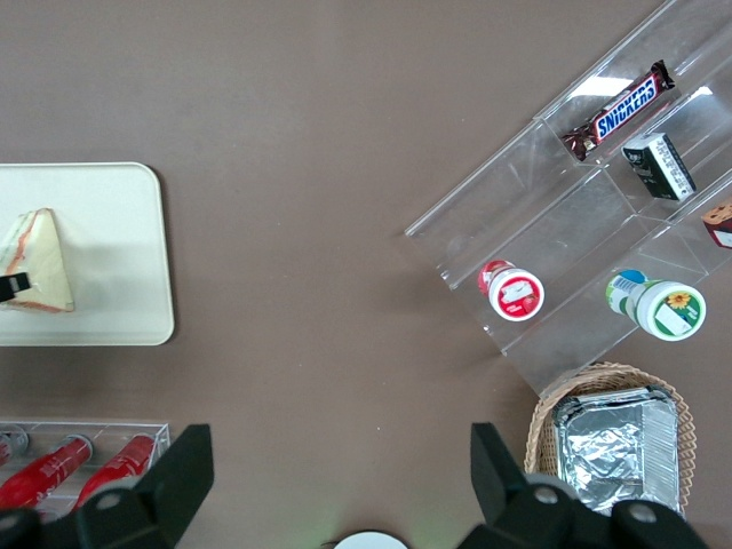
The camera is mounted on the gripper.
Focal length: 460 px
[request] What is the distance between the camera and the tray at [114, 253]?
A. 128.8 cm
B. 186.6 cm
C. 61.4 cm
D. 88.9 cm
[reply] C
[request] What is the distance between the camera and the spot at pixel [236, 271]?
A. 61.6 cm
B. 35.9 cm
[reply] A
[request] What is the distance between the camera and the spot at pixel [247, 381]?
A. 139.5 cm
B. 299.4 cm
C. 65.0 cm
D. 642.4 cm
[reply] C
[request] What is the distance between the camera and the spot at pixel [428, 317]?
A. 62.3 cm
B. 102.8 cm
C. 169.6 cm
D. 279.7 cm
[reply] A
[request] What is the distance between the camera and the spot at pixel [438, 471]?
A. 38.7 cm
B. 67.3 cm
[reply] B
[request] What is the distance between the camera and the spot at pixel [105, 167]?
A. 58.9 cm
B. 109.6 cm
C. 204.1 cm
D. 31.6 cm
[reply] A
